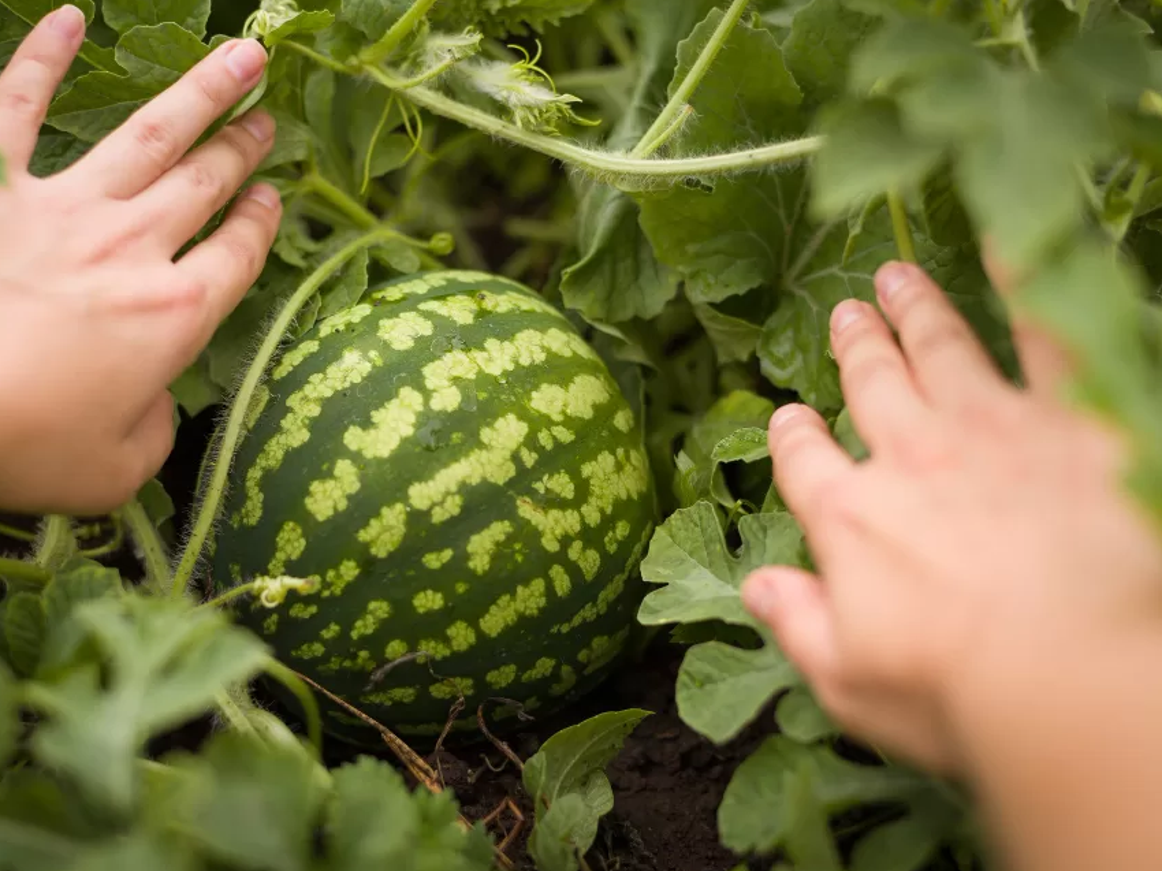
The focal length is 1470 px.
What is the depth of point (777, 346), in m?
0.43
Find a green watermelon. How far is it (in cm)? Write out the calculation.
Pixel: (443, 505)
Edge pixels: (435, 275), (439, 730)
Span in pixels = sqrt((439 - 435)^2 + (730 - 275)^2) = 455 px
Actual span ≈ 12.0 cm
Depth = focal length * actual span / span in pixels = 1470 * 12.0 / 455 = 38.8 cm
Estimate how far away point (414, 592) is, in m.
0.38
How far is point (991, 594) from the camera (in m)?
0.28
